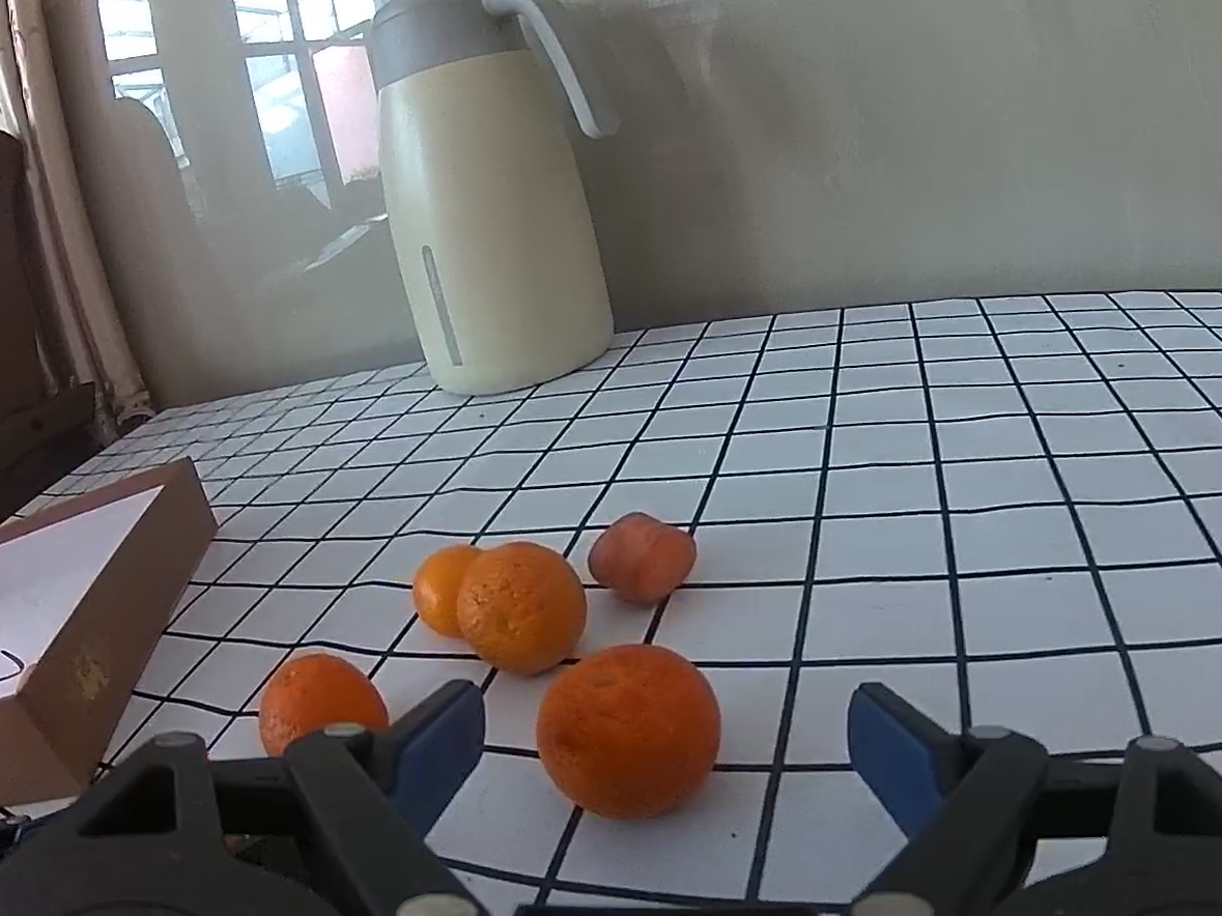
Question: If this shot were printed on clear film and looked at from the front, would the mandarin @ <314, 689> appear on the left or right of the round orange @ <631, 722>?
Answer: left

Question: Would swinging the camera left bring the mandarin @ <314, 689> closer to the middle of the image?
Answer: yes

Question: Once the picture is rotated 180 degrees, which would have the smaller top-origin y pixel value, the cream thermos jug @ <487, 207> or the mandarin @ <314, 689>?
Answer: the mandarin

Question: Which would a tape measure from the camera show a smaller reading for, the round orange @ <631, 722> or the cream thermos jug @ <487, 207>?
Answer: the round orange

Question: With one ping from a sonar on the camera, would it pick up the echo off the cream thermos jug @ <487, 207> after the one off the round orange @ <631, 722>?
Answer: yes

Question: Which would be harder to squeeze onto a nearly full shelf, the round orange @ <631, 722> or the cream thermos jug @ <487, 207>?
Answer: the cream thermos jug

